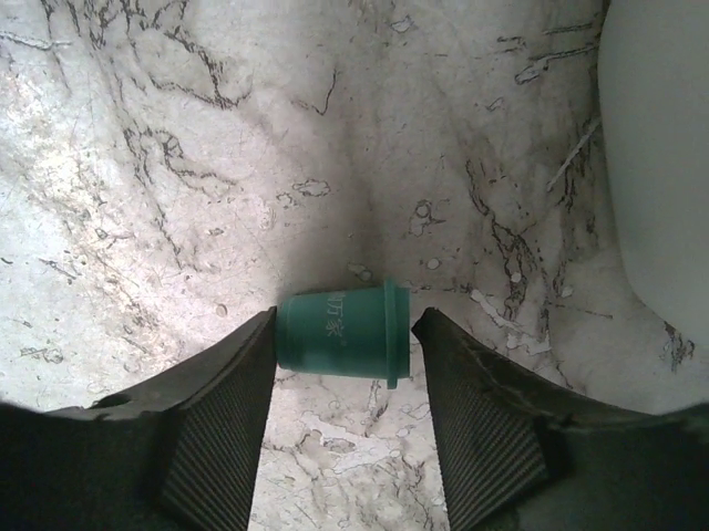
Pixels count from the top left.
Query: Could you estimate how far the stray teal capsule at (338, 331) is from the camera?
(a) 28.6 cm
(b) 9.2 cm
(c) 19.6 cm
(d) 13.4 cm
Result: d
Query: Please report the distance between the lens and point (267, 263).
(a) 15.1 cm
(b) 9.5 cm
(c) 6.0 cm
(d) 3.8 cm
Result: a
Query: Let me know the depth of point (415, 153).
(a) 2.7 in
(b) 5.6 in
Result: b
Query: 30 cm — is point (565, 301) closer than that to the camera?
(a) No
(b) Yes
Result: b
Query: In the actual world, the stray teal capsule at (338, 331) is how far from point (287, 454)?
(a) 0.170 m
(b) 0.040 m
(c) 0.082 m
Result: c
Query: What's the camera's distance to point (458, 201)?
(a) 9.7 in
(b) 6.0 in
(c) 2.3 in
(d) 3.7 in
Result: b
